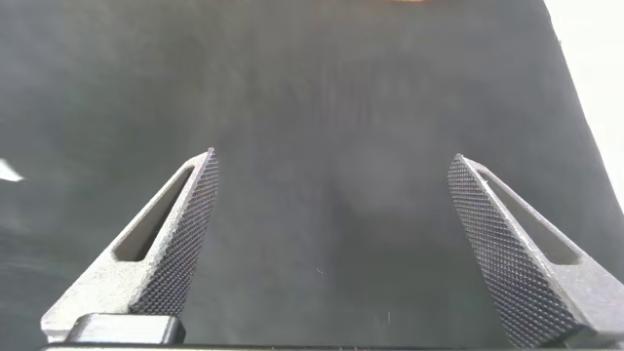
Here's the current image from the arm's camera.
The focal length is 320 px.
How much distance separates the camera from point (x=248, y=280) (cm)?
21.2 cm
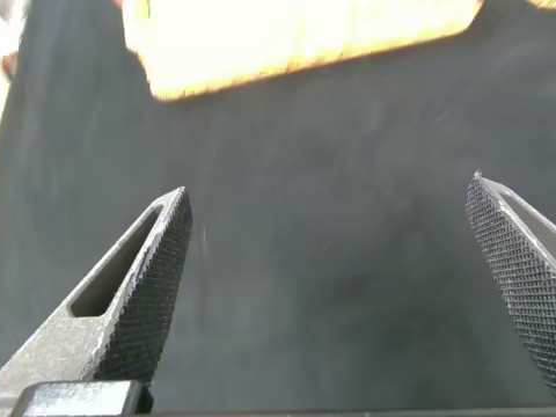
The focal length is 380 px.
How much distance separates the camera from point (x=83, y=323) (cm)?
7.6 cm
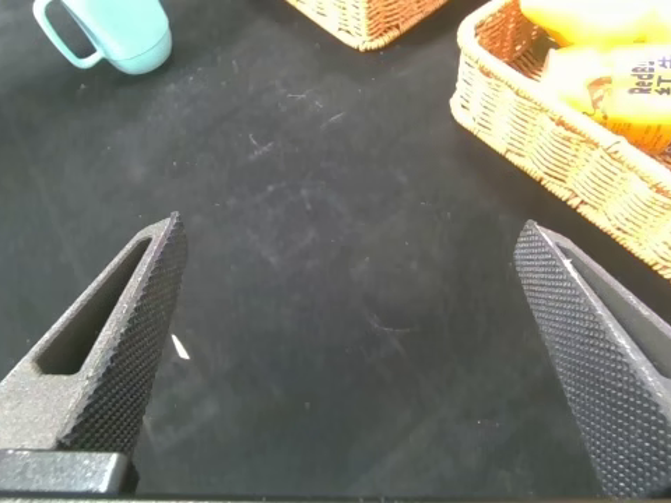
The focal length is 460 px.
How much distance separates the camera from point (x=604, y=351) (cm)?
9.5 cm
